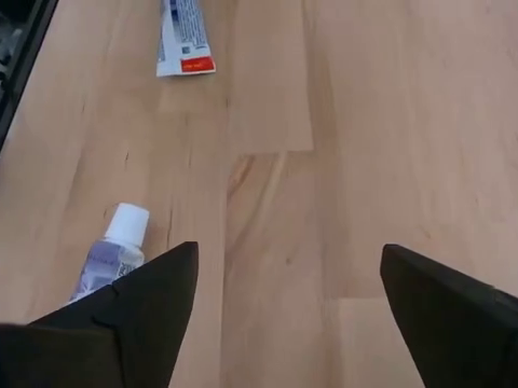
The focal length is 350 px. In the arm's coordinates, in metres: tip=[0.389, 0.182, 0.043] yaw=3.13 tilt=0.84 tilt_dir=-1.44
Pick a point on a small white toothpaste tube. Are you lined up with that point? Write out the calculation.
Small white toothpaste tube: pixel (186, 59)
Going straight down, the gripper lands at: (305, 292)
Offset right in the image ≈ -0.068 m
Offset up in the image ≈ 0.146 m
Image right, in the arm's axes = (cos(yaw), sin(yaw)) = (cos(3.13), sin(3.13)) = (-1.000, 0.012)
Image up, in the arm's axes = (-sin(yaw), cos(yaw)) = (-0.012, -1.000)
Move = offset right × image right + offset up × image up = -0.068 × (-1.000, 0.012) + 0.146 × (-0.012, -1.000) = (0.066, -0.147) m
Goal = tip + move = (0.389, 0.182) + (0.066, -0.147) = (0.455, 0.035) m
Distance to move = √(0.066² + (-0.147)²) = 0.161 m
Lined up (within 0.02 m)? 0.161 ≥ 0.02, so no
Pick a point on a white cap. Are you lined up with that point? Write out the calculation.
White cap: pixel (126, 231)
Going straight down, the gripper lands at: (305, 292)
Offset right in the image ≈ -0.078 m
Offset up in the image ≈ 0.025 m
Image right, in the arm's axes = (cos(yaw), sin(yaw)) = (cos(3.13), sin(3.13)) = (-1.000, 0.012)
Image up, in the arm's axes = (-sin(yaw), cos(yaw)) = (-0.012, -1.000)
Move = offset right × image right + offset up × image up = -0.078 × (-1.000, 0.012) + 0.025 × (-0.012, -1.000) = (0.078, -0.026) m
Goal = tip + move = (0.389, 0.182) + (0.078, -0.026) = (0.467, 0.156) m
Distance to move = √(0.078² + (-0.026)²) = 0.082 m
Lined up (within 0.02 m)? 0.082 ≥ 0.02, so no
